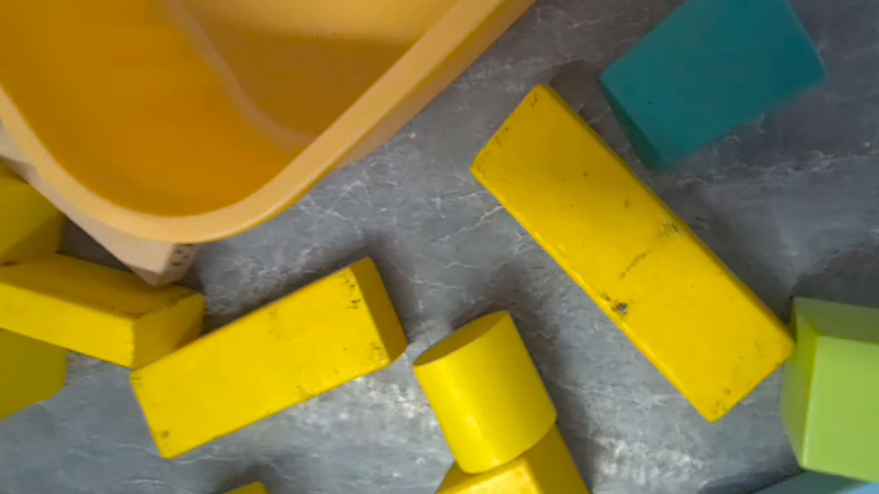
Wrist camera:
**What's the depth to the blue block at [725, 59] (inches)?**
about 5.6 inches

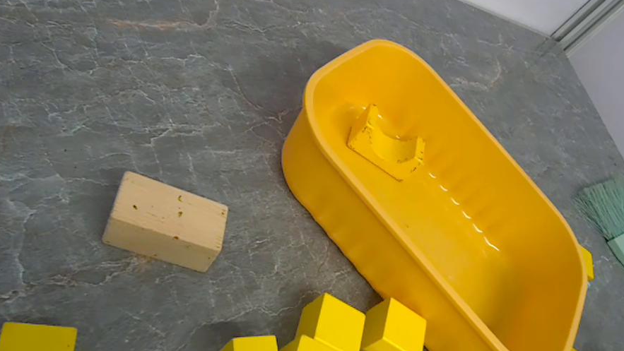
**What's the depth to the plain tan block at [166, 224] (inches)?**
about 10.0 inches

